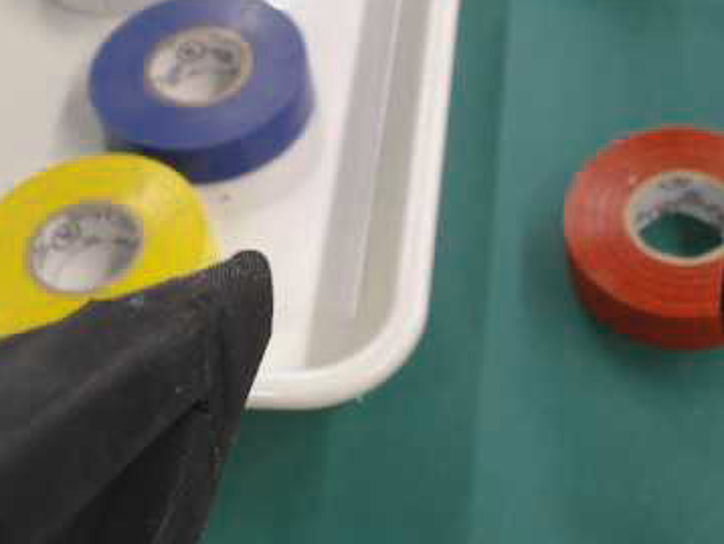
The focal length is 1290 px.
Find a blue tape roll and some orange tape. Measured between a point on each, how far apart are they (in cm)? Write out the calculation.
Blue tape roll: pixel (201, 83), depth ≈ 46.4 cm
Orange tape: pixel (650, 296), depth ≈ 38.2 cm
Offset across the image ≈ 16.8 cm
Depth offset = 46.4 − 38.2 = 8.2 cm
Straight-line distance = √(offset across the image² + depth offset²) = √(16.8² + 8.2²) = 18.7 cm
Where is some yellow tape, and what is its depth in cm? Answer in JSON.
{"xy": [110, 225], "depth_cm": 41.4}
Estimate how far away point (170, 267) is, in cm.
39.4
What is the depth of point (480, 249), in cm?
41.8
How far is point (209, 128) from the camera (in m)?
0.43
